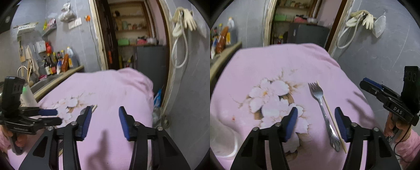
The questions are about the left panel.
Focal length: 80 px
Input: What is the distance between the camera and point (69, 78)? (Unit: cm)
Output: 51.9 cm
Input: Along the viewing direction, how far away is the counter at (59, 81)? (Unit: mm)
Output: 561 mm
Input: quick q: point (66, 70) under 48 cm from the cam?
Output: No
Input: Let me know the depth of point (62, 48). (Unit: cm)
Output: 81.9 cm
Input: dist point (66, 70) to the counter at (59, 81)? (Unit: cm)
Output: 26.9 cm
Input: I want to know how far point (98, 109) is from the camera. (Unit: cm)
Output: 22.9 cm
